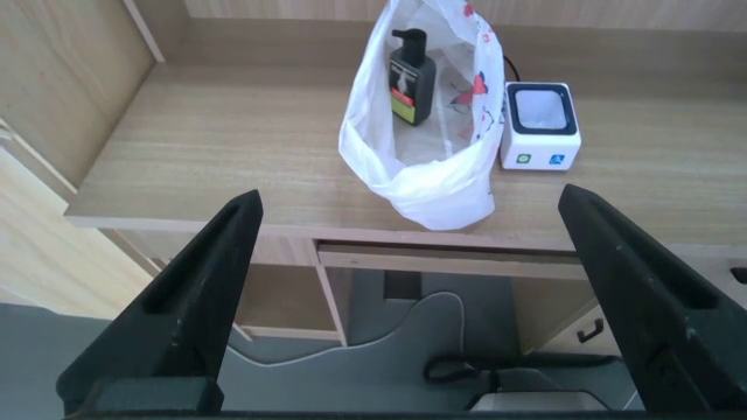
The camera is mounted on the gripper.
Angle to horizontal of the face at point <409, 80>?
86°

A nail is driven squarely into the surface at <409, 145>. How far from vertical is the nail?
2°

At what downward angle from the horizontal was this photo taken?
55°

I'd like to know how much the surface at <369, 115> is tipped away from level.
61°

